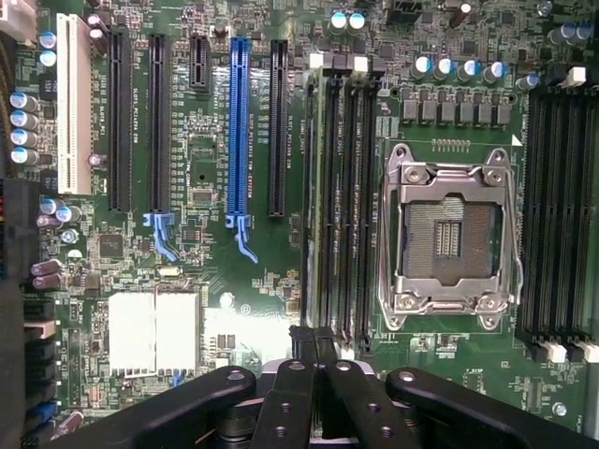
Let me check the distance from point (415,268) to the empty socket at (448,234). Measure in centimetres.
Somewhere around 2.7 centimetres.
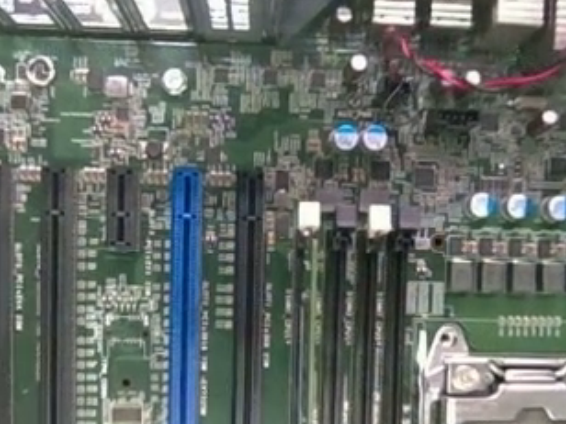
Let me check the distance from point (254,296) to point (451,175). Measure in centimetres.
Somewhere around 7.7 centimetres.
